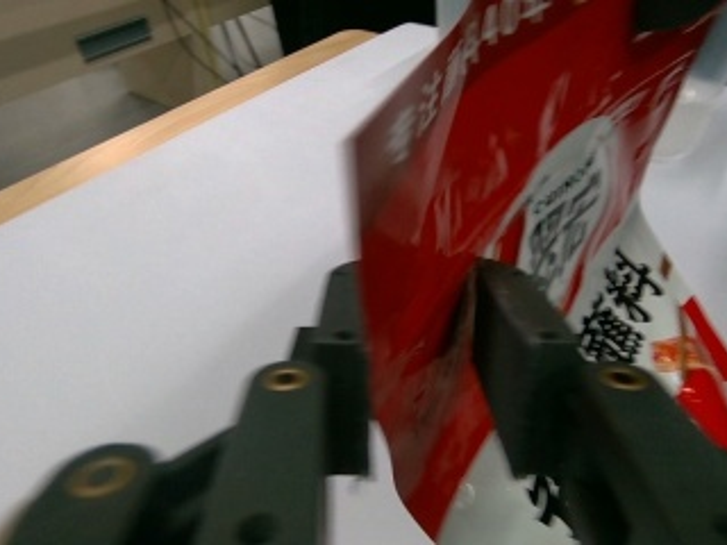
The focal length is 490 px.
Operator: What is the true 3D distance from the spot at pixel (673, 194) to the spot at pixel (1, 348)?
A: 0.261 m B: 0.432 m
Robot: B
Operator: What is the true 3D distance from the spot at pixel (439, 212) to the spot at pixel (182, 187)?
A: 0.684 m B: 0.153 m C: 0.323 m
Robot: C
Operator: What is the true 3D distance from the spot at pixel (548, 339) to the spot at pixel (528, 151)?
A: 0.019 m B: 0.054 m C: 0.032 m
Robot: B
